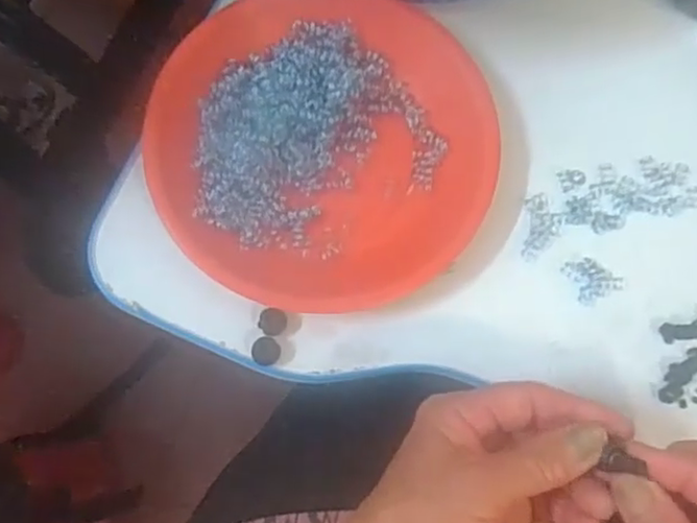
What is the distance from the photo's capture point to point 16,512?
632 mm

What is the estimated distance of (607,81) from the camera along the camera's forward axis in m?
0.413

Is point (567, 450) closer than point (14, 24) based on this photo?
Yes

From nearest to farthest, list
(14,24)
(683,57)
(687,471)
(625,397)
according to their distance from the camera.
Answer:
(687,471) < (625,397) < (683,57) < (14,24)

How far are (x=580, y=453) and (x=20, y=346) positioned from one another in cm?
97.9

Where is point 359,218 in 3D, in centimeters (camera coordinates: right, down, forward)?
(0.6, -2.5, 39.0)

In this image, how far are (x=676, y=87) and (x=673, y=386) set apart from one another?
184mm

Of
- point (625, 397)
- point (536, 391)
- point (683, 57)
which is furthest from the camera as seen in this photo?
point (683, 57)

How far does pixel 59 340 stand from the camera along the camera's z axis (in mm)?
1113

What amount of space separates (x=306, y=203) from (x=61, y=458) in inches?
18.80

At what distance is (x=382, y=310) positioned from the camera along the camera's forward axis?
1.245 feet

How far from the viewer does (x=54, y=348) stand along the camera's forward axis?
1.105m

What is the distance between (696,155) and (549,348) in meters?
0.152

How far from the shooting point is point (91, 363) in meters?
1.169

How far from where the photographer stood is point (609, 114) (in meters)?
0.410

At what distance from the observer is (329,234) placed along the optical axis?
0.386m

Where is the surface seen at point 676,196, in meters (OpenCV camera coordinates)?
(0.197, -0.039, 0.399)

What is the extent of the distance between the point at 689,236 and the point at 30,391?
1018 mm

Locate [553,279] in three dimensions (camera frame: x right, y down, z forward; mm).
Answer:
(119, 10, 385)

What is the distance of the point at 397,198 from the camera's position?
392 millimetres

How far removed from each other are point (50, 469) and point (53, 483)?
1.5 cm

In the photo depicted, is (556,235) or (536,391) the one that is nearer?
(536,391)

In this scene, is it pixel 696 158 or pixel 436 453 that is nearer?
pixel 436 453
